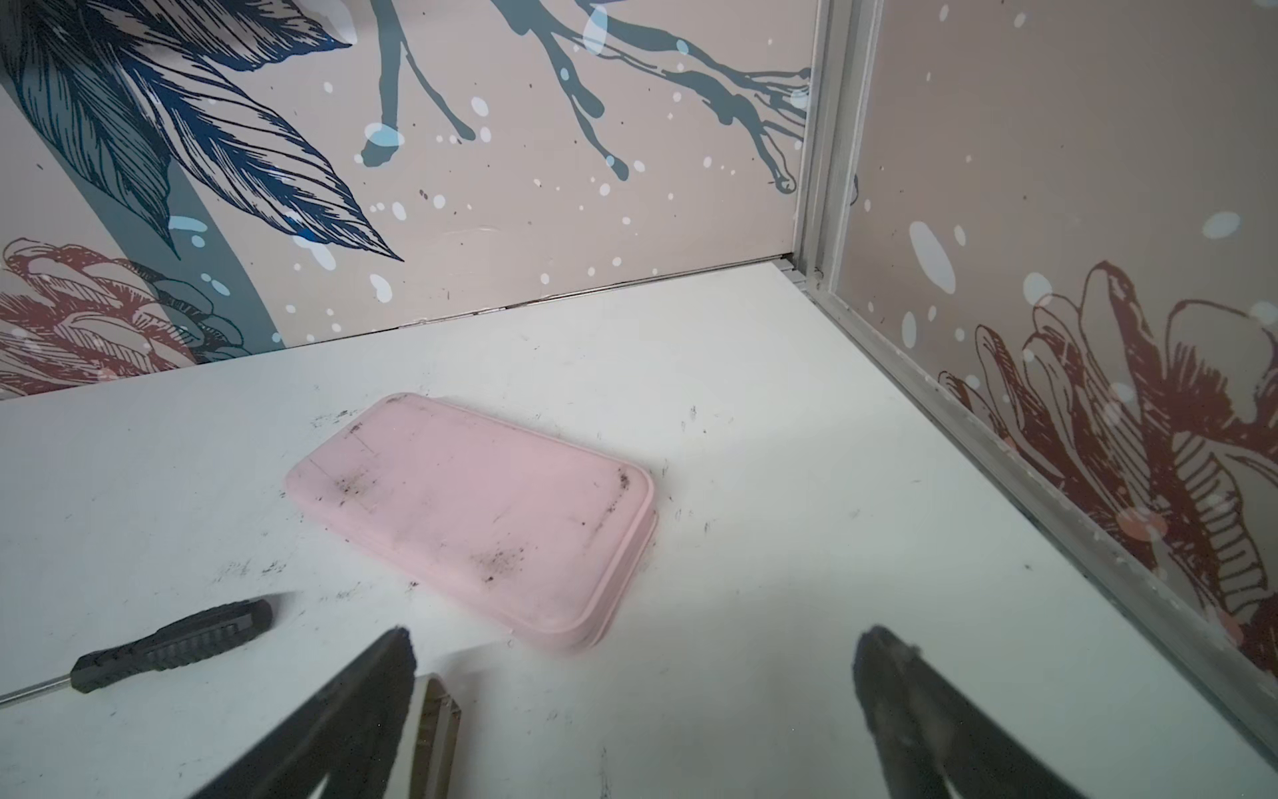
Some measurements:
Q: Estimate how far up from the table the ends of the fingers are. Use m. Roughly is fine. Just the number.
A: 0.10
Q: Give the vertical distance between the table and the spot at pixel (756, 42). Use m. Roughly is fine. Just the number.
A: 0.17
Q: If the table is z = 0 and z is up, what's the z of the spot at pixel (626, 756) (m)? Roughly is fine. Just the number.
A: 0.00
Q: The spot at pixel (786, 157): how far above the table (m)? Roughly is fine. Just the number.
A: 0.08
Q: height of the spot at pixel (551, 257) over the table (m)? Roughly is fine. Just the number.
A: 0.02
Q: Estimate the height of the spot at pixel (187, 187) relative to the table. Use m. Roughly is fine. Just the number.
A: 0.13
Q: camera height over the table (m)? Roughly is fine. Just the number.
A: 0.20
